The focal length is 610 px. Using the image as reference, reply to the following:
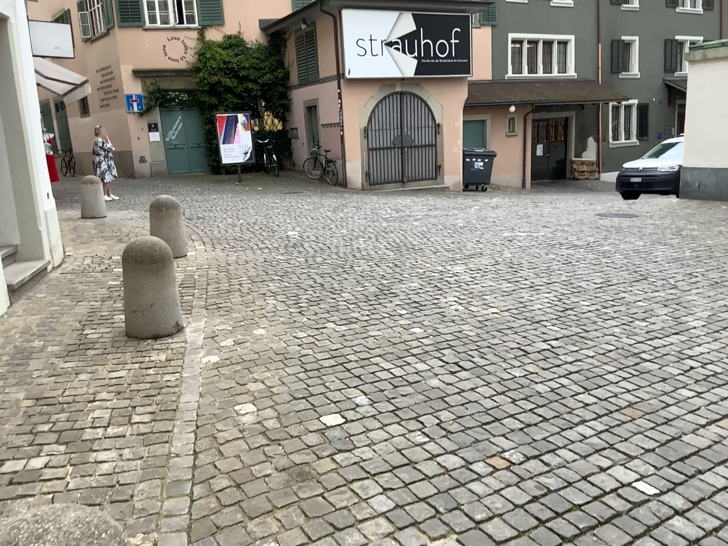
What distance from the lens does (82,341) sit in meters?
4.11

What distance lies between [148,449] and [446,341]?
6.78 feet

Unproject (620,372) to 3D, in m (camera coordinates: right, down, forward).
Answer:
(1.56, 0.59, 3.60)

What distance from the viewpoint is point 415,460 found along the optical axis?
2615mm

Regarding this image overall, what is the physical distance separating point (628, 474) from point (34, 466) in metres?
2.53

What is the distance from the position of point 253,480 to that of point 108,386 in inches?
53.1

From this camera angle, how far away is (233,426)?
2.92 metres

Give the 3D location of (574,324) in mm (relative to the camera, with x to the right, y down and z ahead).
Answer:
(1590, 374, 4441)

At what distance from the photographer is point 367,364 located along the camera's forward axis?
12.0 ft

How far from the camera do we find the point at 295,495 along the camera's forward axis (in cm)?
237

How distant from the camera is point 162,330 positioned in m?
4.23

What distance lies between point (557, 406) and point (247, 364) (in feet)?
5.89

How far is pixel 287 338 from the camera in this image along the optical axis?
4109 millimetres

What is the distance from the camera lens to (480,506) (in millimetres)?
2312

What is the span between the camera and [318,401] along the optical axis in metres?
3.18

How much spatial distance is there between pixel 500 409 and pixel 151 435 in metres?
1.73

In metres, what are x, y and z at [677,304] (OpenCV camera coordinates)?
(2.62, 0.25, 4.97)

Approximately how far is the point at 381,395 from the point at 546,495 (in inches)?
42.6
